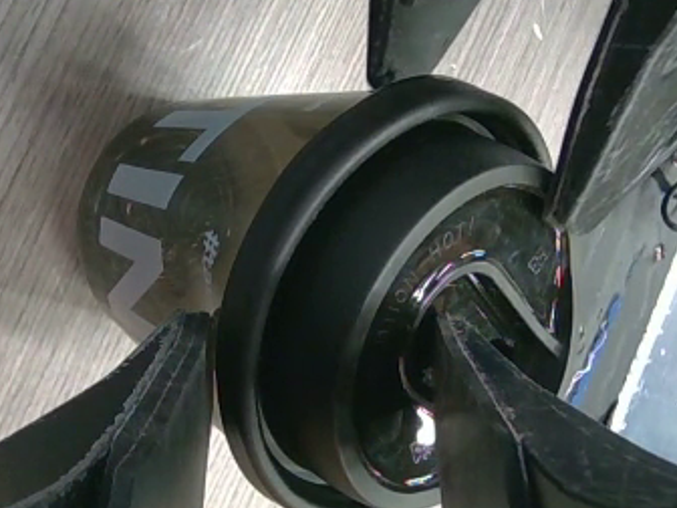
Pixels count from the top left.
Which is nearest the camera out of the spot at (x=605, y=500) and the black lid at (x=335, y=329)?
Of the spot at (x=605, y=500) and the black lid at (x=335, y=329), the camera is closer to the spot at (x=605, y=500).

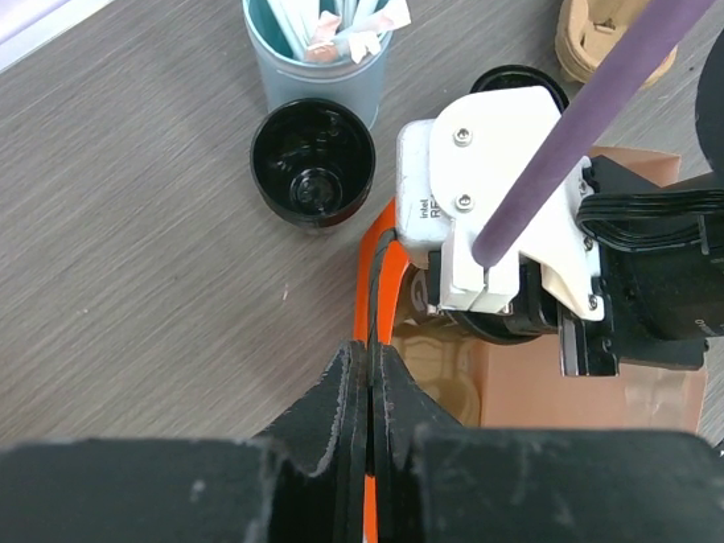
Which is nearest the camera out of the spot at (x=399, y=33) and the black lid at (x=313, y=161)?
Of the spot at (x=399, y=33) and the black lid at (x=313, y=161), the camera is closer to the black lid at (x=313, y=161).

